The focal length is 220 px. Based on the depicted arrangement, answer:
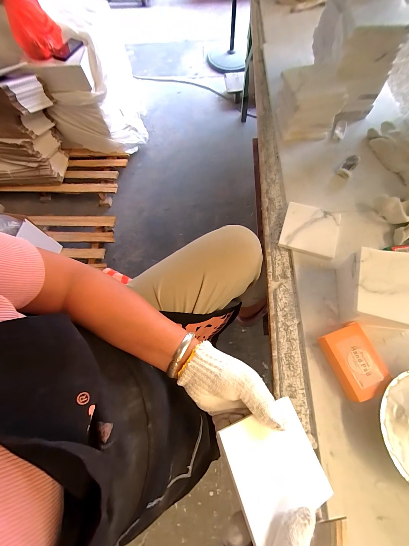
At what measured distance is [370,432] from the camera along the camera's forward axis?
294mm

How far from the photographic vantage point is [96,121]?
140.2 centimetres

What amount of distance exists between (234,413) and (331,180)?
0.484 metres

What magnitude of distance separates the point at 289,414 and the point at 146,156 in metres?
1.858

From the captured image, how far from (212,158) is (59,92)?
0.990m

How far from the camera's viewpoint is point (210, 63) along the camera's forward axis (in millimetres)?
1953

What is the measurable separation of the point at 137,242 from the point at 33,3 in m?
1.115

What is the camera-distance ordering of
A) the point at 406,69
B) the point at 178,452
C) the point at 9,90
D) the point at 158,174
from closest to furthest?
the point at 178,452, the point at 406,69, the point at 9,90, the point at 158,174

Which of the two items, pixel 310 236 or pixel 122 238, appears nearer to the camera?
pixel 310 236

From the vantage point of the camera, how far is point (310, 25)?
715 millimetres

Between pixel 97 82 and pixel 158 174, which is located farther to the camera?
pixel 158 174

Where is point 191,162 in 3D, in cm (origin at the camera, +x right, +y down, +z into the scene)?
(-9.9, -84.7, 175.0)

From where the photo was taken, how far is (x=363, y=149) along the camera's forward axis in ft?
1.634

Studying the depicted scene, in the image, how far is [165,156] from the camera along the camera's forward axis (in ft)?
5.712

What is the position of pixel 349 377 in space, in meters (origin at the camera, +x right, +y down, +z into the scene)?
(0.205, 0.149, 0.302)

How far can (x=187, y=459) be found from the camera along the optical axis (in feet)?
1.330

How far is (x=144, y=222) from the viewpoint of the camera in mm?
1505

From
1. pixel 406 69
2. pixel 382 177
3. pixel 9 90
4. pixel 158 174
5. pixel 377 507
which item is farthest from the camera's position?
pixel 158 174

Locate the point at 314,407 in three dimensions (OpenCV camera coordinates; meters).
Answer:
(0.162, 0.200, 0.314)

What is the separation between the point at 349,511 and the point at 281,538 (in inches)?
6.04

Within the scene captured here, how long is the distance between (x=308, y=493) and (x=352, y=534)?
12.4cm

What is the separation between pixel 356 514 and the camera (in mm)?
263

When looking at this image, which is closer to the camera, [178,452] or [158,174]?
[178,452]
